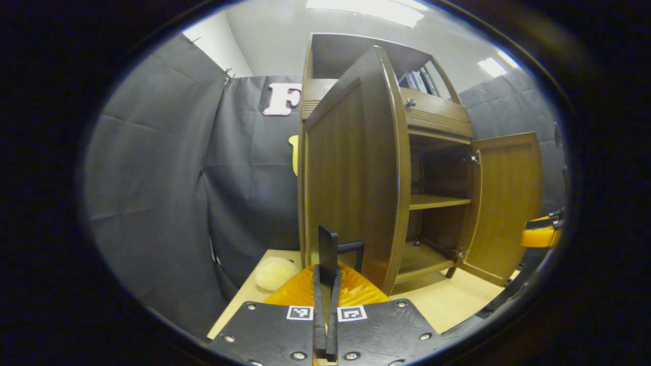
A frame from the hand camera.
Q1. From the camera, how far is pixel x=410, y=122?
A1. about 195 mm

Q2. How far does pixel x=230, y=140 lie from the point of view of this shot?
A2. about 445 mm

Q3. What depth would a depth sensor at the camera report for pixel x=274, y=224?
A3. about 475 mm

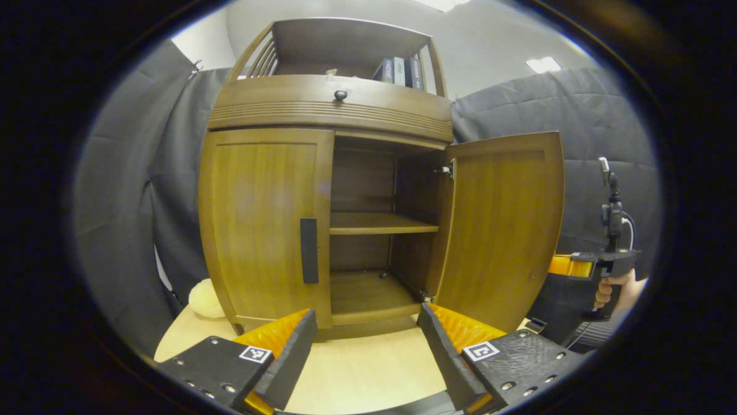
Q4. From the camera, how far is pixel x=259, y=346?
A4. about 67 mm

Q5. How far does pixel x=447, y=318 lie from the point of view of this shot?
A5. about 101 mm

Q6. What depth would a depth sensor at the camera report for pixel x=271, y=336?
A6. about 79 mm

